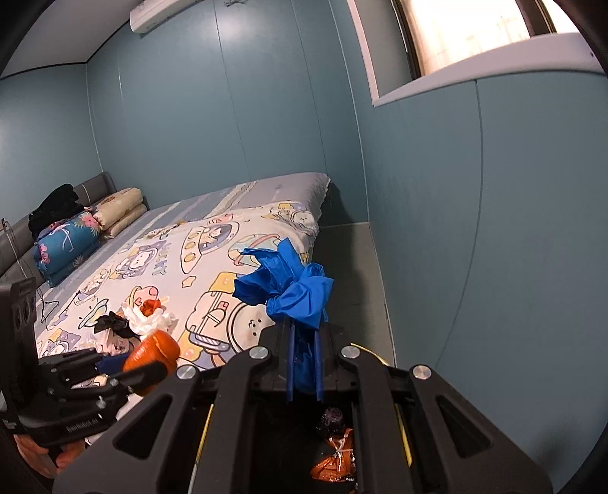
Q: What is the distance between the camera and pixel (219, 144)?
[A] 1630 mm [B] 4033 mm [C] 2564 mm
A: A
Q: How far is pixel (333, 444) from me, looking through this camera?
[A] 543 mm [B] 876 mm [C] 336 mm [D] 1412 mm
A: C
Q: I want to know how far pixel (219, 144) is from pixel (348, 321).
[A] 1567 mm [B] 825 mm
A: A
Q: What's the distance between pixel (485, 307) and pixel (368, 66)?
[A] 545 mm [B] 824 mm
A: B
